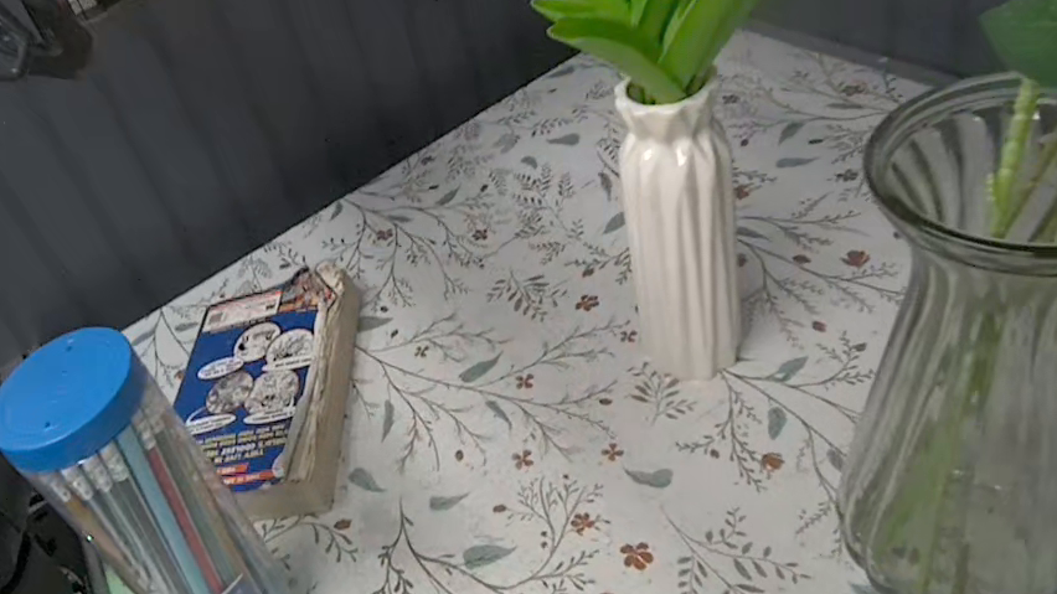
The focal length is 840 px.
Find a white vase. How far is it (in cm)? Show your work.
Position in the image: (671, 158)
Edge pixels: (627, 232), (735, 227)
Span in the image = sqrt((735 - 627)**2 + (232 - 227)**2) = 108 px
Real span ~ 5.7 cm
Depth = focal length * real span / span in the image = 840 * 5.7 / 108 = 44.3 cm
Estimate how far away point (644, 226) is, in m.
0.456
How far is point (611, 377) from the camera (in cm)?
54.3
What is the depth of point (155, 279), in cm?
79.6
